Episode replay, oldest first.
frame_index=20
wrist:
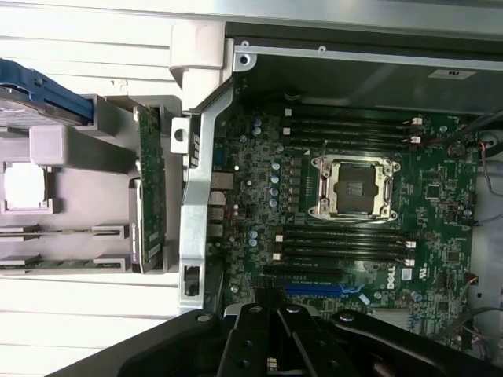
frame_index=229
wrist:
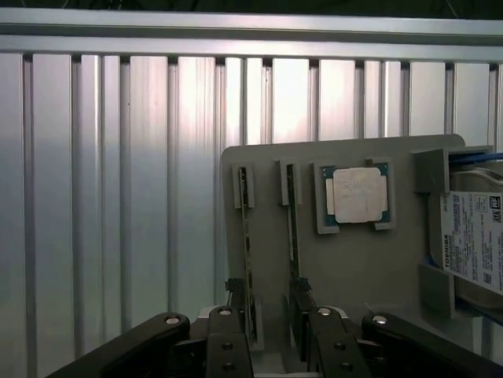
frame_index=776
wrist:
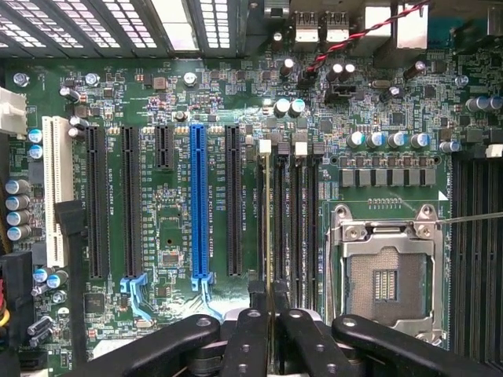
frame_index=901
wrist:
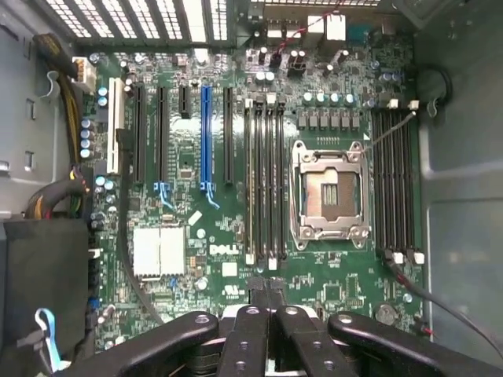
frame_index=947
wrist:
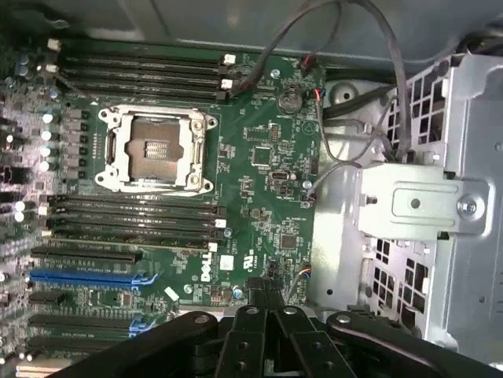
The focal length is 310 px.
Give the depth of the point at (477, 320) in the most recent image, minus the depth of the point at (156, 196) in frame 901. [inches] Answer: -3 in.
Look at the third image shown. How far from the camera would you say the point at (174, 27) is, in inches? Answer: About 6 in.
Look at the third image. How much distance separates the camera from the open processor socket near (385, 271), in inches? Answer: About 8 in.
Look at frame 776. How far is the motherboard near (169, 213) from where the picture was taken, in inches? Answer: About 7 in.
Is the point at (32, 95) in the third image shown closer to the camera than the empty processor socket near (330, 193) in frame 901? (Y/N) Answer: Y.
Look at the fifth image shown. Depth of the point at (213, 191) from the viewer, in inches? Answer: About 11 in.
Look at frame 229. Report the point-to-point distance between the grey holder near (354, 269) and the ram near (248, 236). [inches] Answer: About 4 in.
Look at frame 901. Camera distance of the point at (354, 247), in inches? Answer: About 12 in.
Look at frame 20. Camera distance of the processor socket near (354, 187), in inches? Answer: About 14 in.
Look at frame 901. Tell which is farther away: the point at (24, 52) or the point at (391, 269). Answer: The point at (391, 269).
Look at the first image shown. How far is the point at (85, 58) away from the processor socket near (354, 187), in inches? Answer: About 14 in.
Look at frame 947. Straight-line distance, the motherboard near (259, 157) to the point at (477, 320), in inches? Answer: About 8 in.
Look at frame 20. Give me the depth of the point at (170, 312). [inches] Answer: About 14 in.
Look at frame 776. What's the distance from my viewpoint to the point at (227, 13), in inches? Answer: About 5 in.
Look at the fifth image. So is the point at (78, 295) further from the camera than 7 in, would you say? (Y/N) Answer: Y.
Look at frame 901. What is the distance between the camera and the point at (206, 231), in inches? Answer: About 11 in.
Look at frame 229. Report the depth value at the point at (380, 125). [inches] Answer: About 10 in.
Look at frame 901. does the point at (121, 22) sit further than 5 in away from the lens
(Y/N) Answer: Y.
